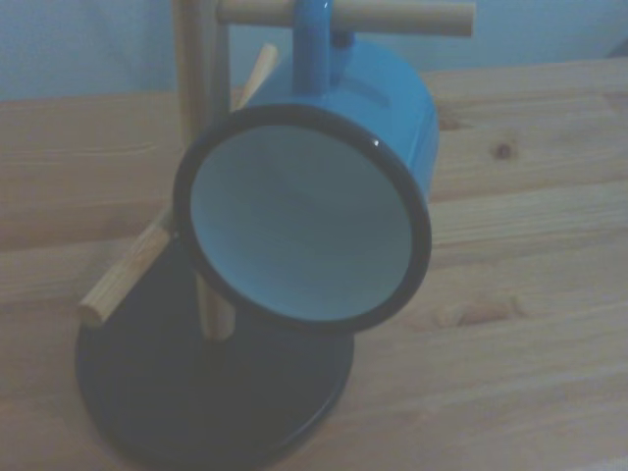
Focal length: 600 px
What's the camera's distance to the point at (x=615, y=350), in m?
0.373 m

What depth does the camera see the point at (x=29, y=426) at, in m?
0.316 m

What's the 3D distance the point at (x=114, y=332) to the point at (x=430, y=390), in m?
0.183 m

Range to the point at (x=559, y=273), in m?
0.412 m

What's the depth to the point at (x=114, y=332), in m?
0.345 m

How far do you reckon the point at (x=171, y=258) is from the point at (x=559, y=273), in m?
0.259 m

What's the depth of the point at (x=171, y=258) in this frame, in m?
0.384 m

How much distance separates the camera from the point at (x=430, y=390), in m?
0.346 m

